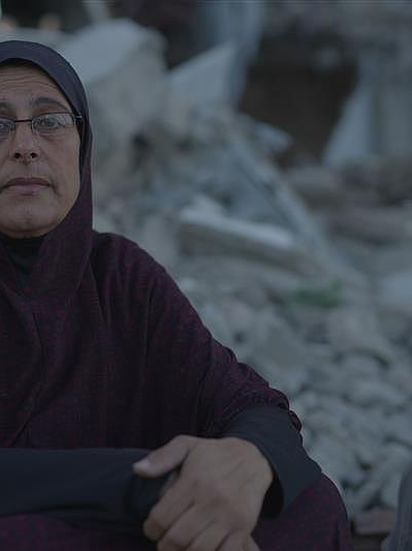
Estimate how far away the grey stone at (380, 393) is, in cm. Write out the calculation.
Opposite edges: (347, 396), (406, 397)
Actual size ≈ 28.4 cm
Size in pixels = √((406 - 347)² + (397 - 396)²) = 59 px
Focal length ≈ 780 px
Depth = focal length · actual size / size in pixels = 780 · 28.4 / 59 = 375.5 cm
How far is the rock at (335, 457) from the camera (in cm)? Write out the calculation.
Opposite edges: (318, 435), (356, 483)
Actual size ≈ 23.1 cm
Size in pixels = √((356 - 318)² + (483 - 435)²) = 61 px
Depth = focal length · actual size / size in pixels = 780 · 23.1 / 61 = 295.4 cm
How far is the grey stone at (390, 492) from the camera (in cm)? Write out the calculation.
Opposite edges: (394, 473), (387, 507)
Actual size ≈ 12.1 cm
Size in pixels = √((394 - 387)² + (507 - 473)²) = 35 px
Depth = focal length · actual size / size in pixels = 780 · 12.1 / 35 = 269.7 cm
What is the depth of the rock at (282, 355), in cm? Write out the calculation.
Opposite edges: (253, 328), (307, 380)
Actual size ≈ 36.2 cm
Size in pixels = √((307 - 253)² + (380 - 328)²) = 75 px
Depth = focal length · actual size / size in pixels = 780 · 36.2 / 75 = 376.5 cm
